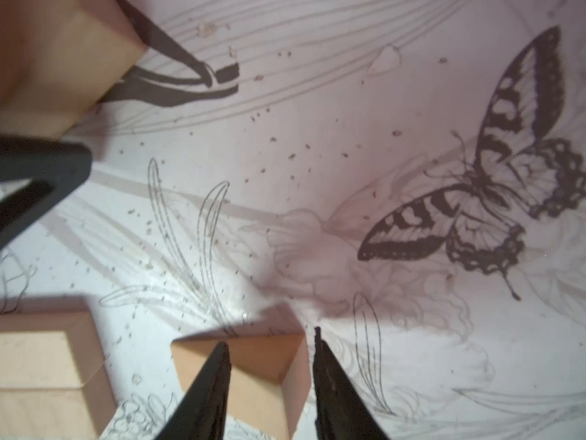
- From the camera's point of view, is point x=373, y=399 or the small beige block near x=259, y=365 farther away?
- Point x=373, y=399
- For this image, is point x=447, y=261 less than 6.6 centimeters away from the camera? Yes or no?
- No
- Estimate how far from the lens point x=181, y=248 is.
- Roughly 10 centimeters
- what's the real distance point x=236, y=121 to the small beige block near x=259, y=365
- Roughly 9 centimeters
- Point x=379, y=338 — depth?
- Roughly 12 centimeters
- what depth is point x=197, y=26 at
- Roughly 8 centimeters
